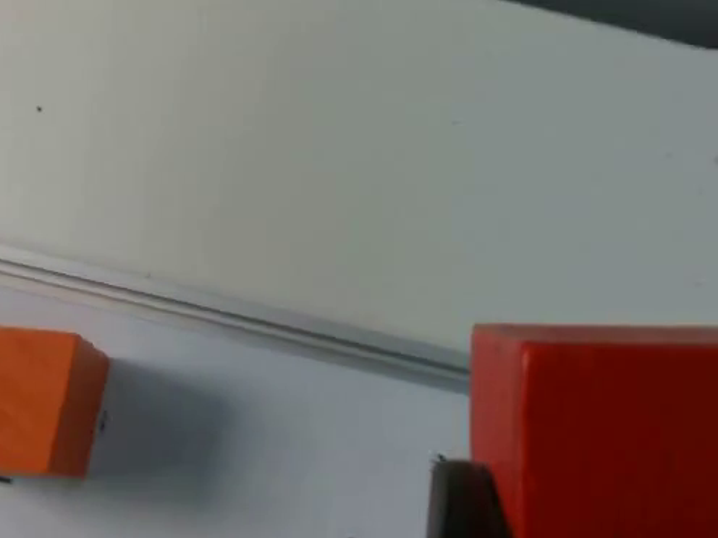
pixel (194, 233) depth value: 36.3 centimetres
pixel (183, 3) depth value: 38.5 centimetres
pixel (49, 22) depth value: 38.1 centimetres
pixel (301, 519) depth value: 33.7 centimetres
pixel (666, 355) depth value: 9.4 centimetres
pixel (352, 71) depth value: 38.1 centimetres
